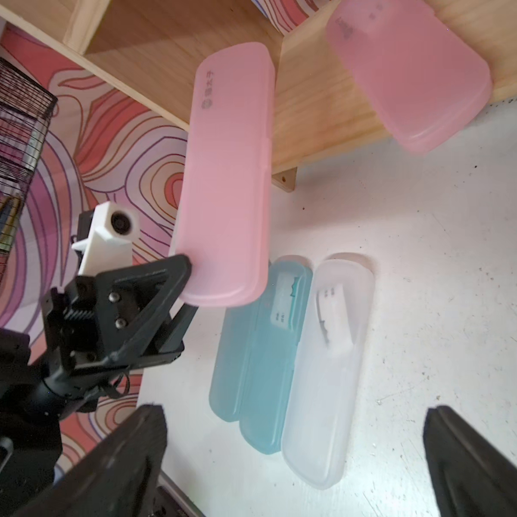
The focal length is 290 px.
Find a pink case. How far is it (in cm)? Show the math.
Pixel: (222, 221)
Endpoints: (218, 306), (227, 48)
Apparent size = sqrt((227 - 218)^2 + (306 - 48)^2) = 258 px
Actual size ≈ 22.5 cm
Depth = focal length * actual size / apparent size = 290 * 22.5 / 258 = 25.3 cm
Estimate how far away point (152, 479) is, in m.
0.090
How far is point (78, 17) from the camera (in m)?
0.216
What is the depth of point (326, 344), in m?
0.332
